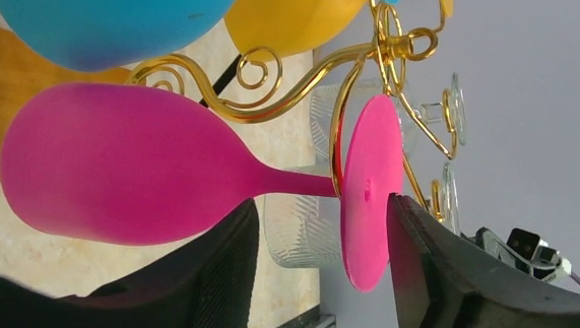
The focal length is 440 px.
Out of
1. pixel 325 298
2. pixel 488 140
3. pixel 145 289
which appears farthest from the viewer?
pixel 325 298

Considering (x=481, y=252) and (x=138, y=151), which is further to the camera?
(x=138, y=151)

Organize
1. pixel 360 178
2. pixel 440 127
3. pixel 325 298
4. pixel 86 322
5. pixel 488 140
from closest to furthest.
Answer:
pixel 86 322
pixel 360 178
pixel 440 127
pixel 488 140
pixel 325 298

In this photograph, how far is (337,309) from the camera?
3.166 ft

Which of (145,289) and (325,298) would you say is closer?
(145,289)

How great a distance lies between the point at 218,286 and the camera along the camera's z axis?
0.292 ft

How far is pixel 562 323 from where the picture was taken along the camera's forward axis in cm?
4.3

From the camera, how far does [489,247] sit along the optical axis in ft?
1.407

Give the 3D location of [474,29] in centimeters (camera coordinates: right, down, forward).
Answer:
(38.3, -27.7, 86.6)

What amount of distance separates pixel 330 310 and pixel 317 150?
35.2 cm

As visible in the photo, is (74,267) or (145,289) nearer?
(145,289)

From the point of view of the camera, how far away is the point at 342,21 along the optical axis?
1.116 ft

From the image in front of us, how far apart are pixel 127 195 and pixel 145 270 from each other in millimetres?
108

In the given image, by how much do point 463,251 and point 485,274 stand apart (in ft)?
0.047

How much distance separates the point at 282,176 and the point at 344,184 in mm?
49

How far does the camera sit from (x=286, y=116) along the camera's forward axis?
825 millimetres

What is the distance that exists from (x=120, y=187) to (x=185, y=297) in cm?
13.0

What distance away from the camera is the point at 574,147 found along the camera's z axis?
30.22 inches

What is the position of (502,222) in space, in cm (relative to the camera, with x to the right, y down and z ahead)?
(41.1, 11.4, 81.9)

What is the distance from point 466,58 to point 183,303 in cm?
92.1

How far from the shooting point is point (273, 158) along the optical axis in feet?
2.542

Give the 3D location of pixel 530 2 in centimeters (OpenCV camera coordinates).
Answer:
(47.9, -32.1, 81.9)

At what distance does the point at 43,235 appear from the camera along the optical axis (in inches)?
15.88
